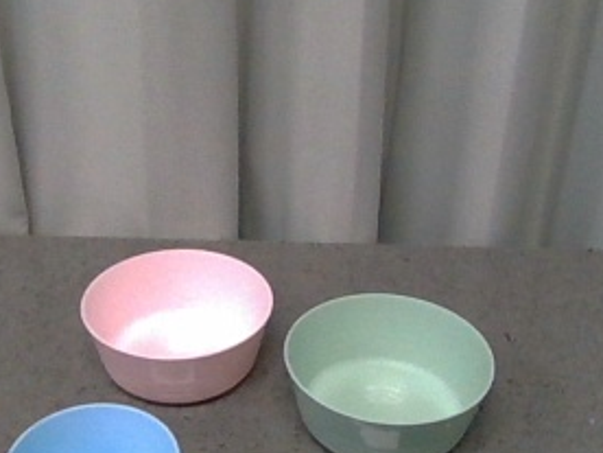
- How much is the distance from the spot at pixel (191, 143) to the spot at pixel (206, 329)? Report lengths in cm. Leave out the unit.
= 15.3
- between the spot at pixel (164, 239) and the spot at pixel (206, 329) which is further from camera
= spot at pixel (164, 239)
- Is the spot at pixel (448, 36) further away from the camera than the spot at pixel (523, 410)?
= yes
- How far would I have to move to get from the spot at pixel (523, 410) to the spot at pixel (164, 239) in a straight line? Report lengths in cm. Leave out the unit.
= 31.7
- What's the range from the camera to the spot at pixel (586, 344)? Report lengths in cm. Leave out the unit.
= 59.7
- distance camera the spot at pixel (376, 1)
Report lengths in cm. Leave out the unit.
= 61.0
